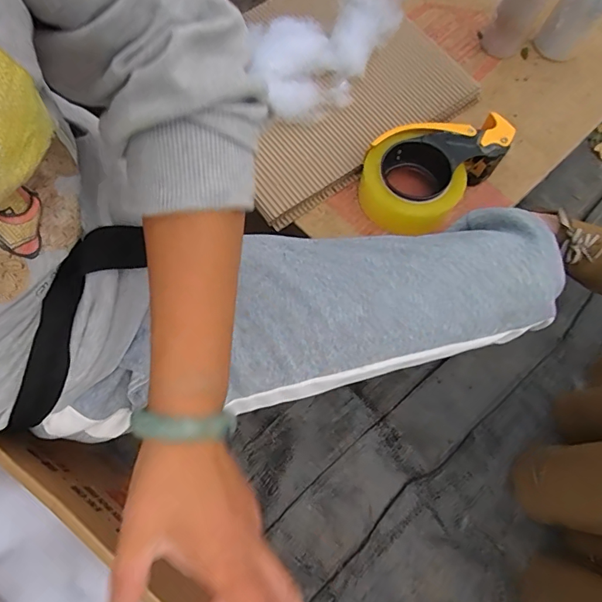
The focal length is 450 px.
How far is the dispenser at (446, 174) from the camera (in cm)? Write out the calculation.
Edge pixels: (496, 112), (381, 229)
Real span ≈ 19.3 cm
Span in the image = sqrt((496 - 381)^2 + (229 - 112)^2) = 164 px
Distance = focal length * real span / span in the image = 450 * 19.3 / 164 = 53.0 cm
